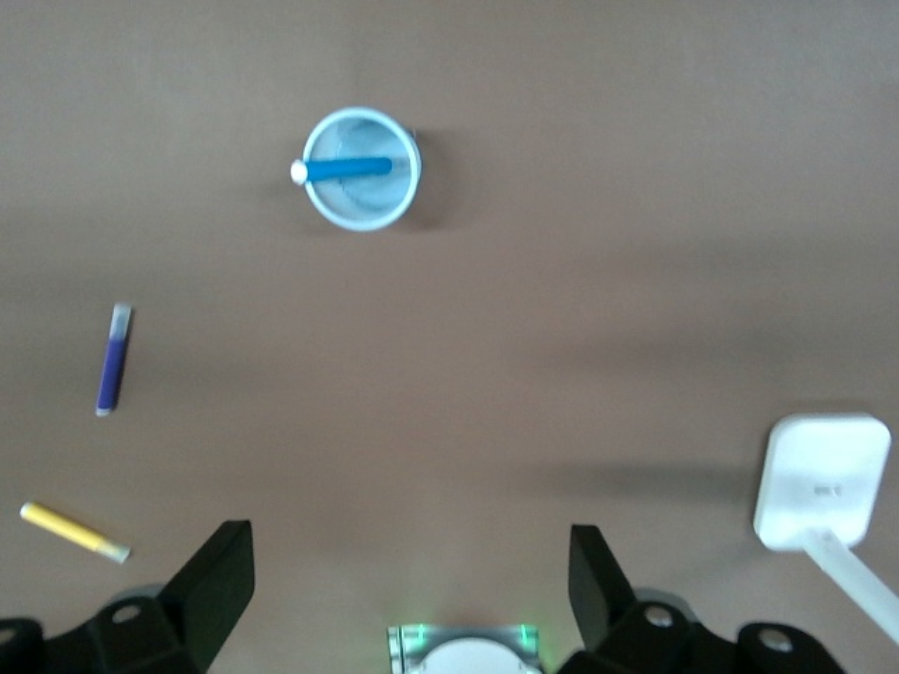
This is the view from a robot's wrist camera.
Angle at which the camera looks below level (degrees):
70°
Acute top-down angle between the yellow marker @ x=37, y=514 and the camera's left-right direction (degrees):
36°
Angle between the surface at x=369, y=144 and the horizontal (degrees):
10°
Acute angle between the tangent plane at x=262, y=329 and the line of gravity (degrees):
90°
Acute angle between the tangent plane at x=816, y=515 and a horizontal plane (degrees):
2°
